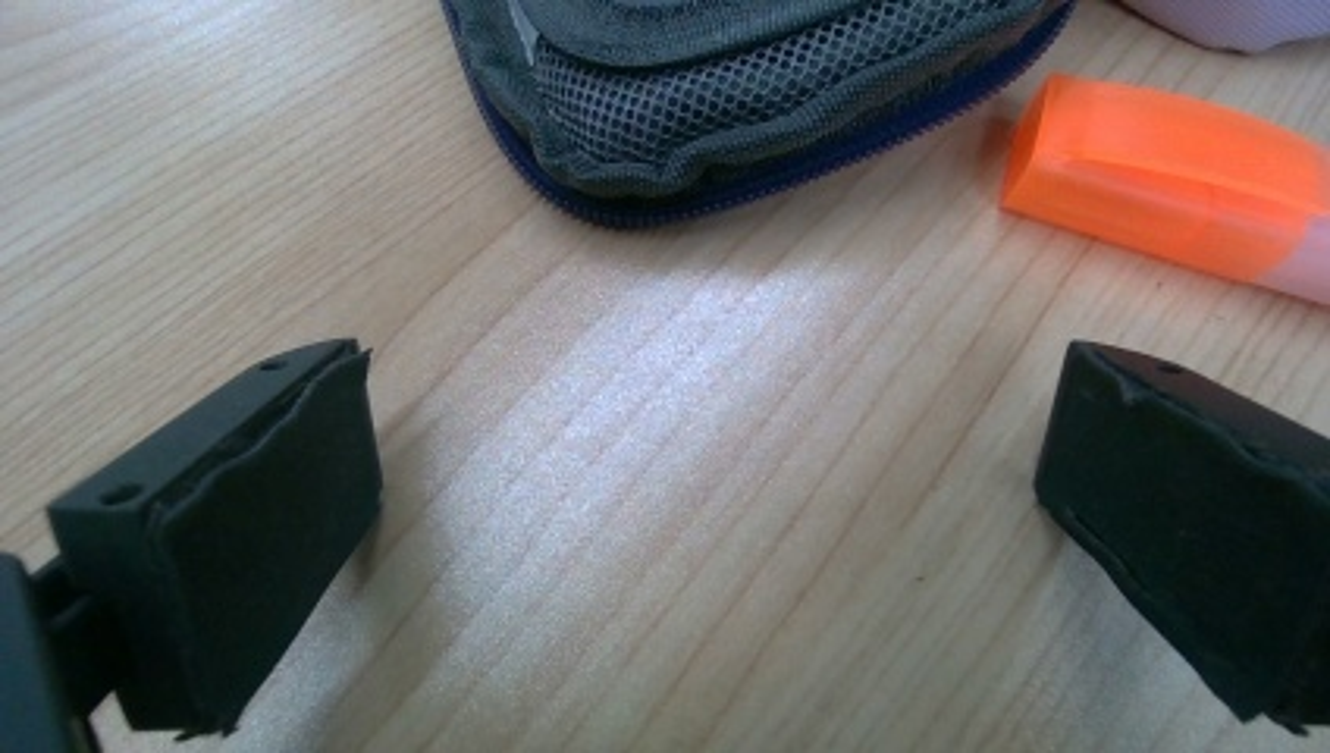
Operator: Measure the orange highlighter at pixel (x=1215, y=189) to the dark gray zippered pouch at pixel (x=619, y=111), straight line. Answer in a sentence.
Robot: Measured point to point, the orange highlighter at pixel (x=1215, y=189) and the dark gray zippered pouch at pixel (x=619, y=111) are 3.5 inches apart.
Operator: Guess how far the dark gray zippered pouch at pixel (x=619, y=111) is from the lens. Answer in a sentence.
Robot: Looking through the camera, the dark gray zippered pouch at pixel (x=619, y=111) is about 4.1 inches away.
